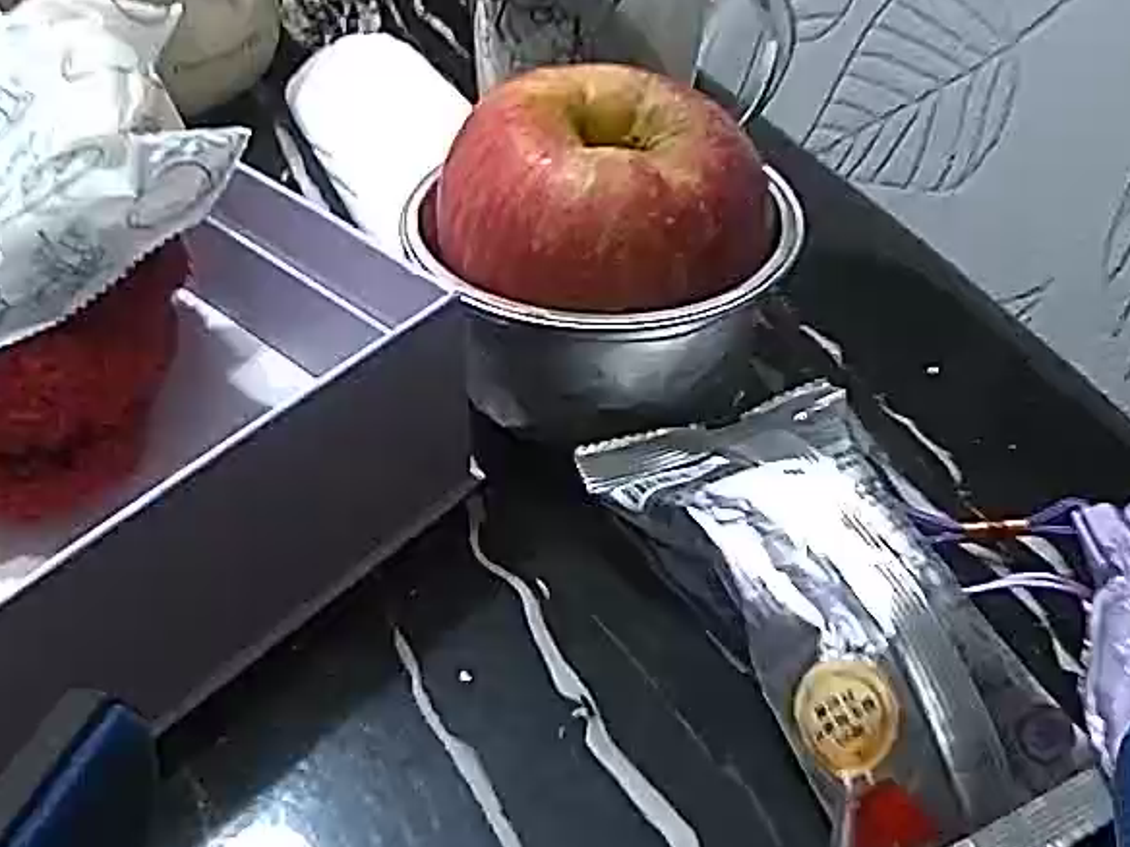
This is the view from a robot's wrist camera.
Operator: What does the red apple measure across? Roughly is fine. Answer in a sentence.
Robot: The true width of the red apple is 8 cm.
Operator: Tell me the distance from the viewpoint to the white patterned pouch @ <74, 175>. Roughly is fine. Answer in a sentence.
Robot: The depth of the white patterned pouch @ <74, 175> is 24 cm.
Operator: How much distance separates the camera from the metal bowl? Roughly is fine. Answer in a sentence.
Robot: Measured from the camera, the metal bowl is 27 cm away.
